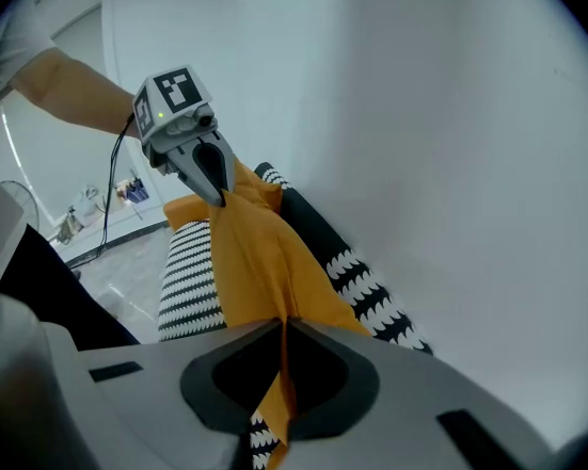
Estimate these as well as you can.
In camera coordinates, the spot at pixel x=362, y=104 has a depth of 8.7 inches.
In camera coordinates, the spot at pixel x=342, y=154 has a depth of 12.5 inches.
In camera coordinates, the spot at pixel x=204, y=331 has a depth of 18.3 inches.
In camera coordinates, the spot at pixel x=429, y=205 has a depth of 7.2 inches.
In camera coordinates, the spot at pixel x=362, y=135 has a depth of 9.9 inches.
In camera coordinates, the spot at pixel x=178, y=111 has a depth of 5.3 inches.
